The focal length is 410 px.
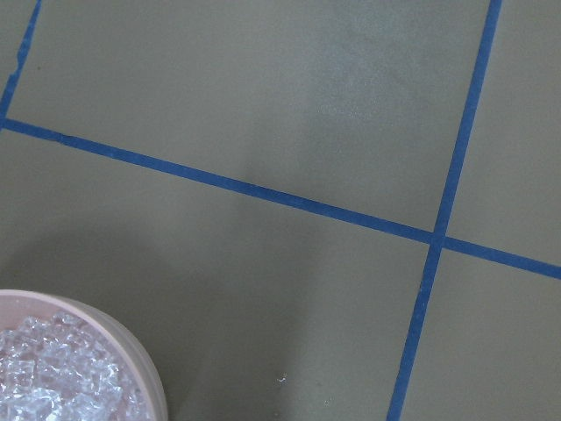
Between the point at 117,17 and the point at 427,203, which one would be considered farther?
the point at 117,17

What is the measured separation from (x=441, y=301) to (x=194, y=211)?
22.0cm

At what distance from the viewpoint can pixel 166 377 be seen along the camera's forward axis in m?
0.336

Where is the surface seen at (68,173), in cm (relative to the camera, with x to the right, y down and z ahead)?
(-18.9, -3.2, 35.9)

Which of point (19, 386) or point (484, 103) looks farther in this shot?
point (484, 103)

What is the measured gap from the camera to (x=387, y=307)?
33.3 centimetres

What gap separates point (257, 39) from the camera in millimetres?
365

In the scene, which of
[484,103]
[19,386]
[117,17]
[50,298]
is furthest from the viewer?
[117,17]

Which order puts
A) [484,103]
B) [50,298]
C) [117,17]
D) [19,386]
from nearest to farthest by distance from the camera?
1. [50,298]
2. [19,386]
3. [484,103]
4. [117,17]

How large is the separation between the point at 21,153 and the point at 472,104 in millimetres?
401

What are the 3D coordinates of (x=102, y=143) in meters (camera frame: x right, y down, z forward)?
(-0.160, -0.059, 0.361)

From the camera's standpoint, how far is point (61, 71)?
370 millimetres

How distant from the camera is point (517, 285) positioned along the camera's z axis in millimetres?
330

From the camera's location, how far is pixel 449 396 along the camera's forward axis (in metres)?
0.323

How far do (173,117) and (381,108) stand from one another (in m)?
0.183

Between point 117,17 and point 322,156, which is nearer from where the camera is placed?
point 322,156

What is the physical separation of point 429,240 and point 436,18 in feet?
0.646

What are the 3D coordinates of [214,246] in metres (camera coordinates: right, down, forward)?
(-0.057, 0.031, 0.346)

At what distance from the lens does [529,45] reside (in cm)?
35.3

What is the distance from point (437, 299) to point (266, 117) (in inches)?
8.28

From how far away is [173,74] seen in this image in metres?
0.365

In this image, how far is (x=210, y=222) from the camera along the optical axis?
348 millimetres

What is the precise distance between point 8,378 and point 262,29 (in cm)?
35.1
